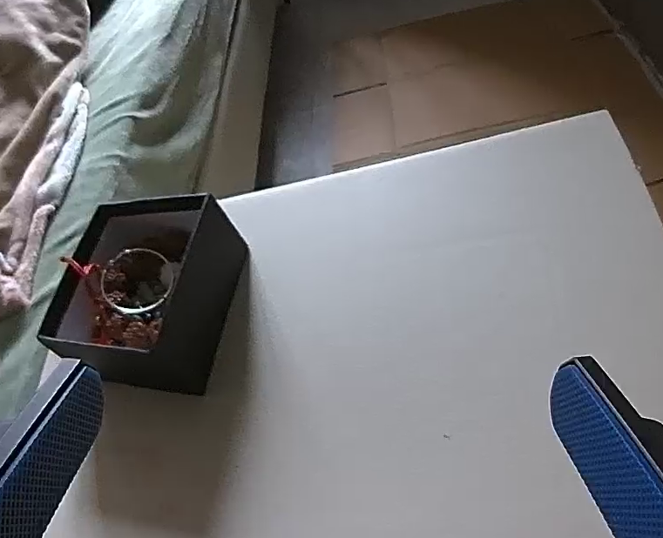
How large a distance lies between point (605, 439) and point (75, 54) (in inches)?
30.79

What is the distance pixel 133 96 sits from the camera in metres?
0.62

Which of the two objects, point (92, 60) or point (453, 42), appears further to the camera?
point (453, 42)

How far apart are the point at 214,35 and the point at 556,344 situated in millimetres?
829

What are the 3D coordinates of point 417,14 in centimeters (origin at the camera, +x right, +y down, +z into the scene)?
(22.9, -66.0, 127.7)

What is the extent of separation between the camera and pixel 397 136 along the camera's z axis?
3.437 ft

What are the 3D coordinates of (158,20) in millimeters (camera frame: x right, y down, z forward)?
(-268, -379, 734)

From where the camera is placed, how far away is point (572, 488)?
220 millimetres

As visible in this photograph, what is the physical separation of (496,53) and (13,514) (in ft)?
3.99

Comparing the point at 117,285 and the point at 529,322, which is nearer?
the point at 529,322

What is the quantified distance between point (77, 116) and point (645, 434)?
67.0 centimetres

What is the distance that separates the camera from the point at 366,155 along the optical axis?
104.6cm

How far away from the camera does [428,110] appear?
1.05m

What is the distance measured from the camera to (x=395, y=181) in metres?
0.37

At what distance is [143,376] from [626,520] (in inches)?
11.40

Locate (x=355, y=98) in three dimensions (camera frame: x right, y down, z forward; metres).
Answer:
(0.053, -0.378, 1.157)

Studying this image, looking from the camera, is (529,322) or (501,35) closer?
(529,322)

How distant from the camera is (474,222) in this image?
325 millimetres

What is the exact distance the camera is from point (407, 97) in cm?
110.1

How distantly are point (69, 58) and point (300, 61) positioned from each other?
0.78m

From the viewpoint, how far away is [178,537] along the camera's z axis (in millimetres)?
270

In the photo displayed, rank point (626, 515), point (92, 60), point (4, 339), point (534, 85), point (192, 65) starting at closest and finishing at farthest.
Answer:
1. point (626, 515)
2. point (4, 339)
3. point (92, 60)
4. point (192, 65)
5. point (534, 85)

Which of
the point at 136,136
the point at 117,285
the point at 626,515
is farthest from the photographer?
the point at 136,136
